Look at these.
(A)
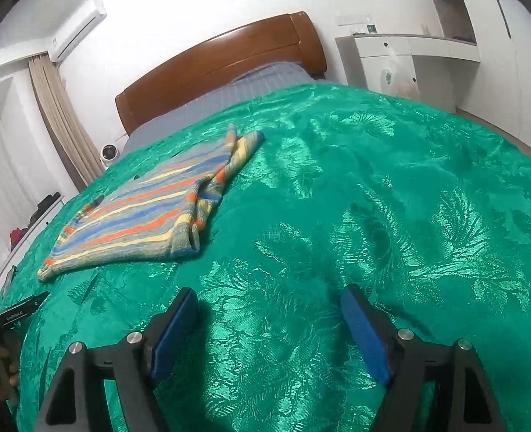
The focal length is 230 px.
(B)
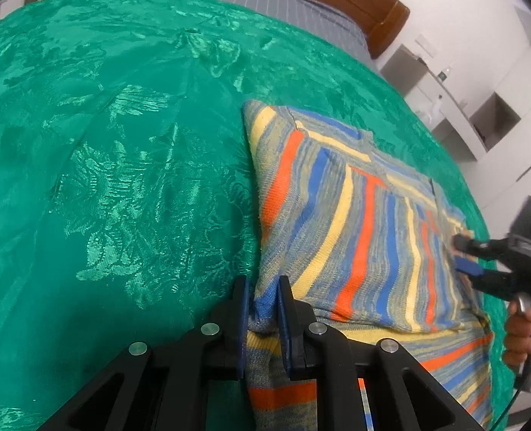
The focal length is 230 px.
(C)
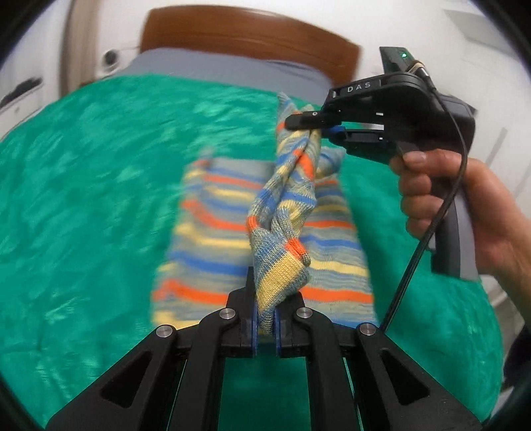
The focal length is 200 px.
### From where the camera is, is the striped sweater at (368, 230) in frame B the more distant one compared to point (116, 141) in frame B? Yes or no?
Yes

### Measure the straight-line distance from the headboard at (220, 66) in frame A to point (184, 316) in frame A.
Around 1.787 meters

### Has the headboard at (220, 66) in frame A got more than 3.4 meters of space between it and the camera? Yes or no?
No

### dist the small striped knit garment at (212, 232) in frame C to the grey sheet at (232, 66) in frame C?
Around 1.220 meters

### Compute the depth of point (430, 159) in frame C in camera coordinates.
Around 0.094 meters

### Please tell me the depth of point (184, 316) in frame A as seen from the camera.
Around 0.087 meters

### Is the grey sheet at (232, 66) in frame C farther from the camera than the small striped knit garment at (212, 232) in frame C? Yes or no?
Yes

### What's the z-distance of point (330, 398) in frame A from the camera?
Around 0.059 meters

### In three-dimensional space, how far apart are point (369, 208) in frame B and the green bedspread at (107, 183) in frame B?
Around 0.171 meters

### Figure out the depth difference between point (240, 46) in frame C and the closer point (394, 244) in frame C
Around 0.799 meters

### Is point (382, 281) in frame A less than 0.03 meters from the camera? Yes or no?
No

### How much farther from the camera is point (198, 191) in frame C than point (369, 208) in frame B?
0.041 meters

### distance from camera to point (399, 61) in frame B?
Around 1.241 meters

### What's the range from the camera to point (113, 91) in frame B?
Around 0.116 meters

